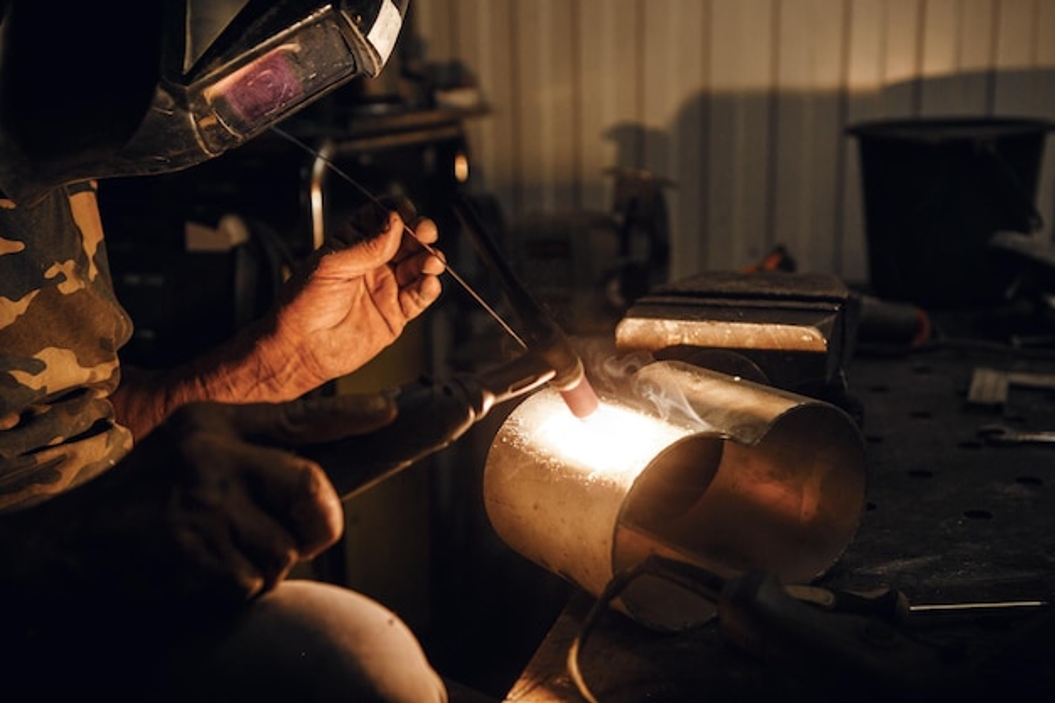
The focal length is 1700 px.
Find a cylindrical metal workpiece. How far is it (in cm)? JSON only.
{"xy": [676, 486], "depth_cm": 115.4}
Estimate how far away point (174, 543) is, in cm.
88.7
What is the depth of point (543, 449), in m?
1.07
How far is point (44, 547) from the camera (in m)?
0.91
